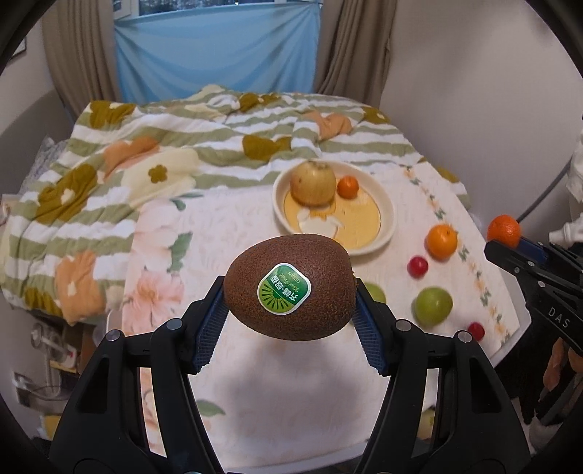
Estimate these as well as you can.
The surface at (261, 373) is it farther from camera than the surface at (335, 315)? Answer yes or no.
Yes
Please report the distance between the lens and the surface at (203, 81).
In camera coordinates, the surface at (203, 81) has a depth of 1.176 meters.
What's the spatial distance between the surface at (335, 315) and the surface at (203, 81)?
The 3D distance between the surface at (335, 315) and the surface at (203, 81) comes to 1.568 meters.
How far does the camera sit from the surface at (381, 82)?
The estimated depth of the surface at (381, 82) from the camera is 1.181 meters.
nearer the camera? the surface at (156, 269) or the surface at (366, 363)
Of the surface at (156, 269) and the surface at (366, 363), nearest the camera position is the surface at (366, 363).
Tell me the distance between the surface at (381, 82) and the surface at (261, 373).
The surface at (381, 82) and the surface at (261, 373) sit about 1.596 meters from each other.
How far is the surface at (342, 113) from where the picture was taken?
Seen from the camera, the surface at (342, 113) lies at a depth of 0.990 meters.
